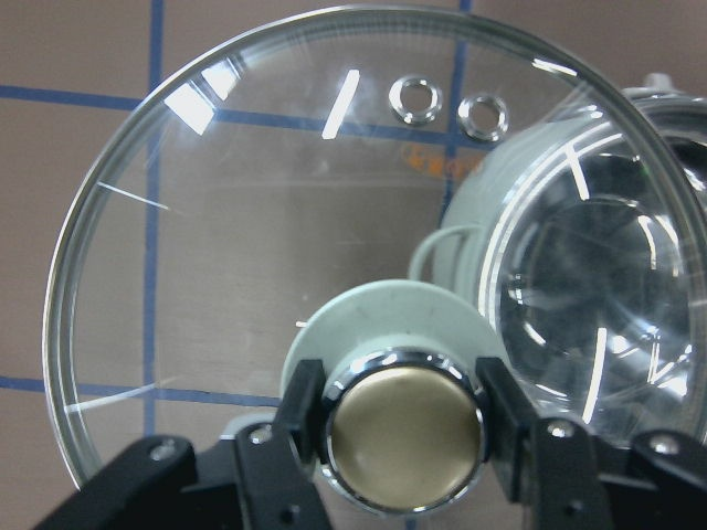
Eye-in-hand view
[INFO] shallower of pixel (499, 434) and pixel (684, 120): pixel (499, 434)
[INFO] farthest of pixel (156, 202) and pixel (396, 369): pixel (156, 202)
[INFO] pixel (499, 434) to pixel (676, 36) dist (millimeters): 427
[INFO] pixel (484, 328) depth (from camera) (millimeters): 148
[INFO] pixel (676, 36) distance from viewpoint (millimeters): 416
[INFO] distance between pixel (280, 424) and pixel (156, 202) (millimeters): 331
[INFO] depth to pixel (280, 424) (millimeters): 113
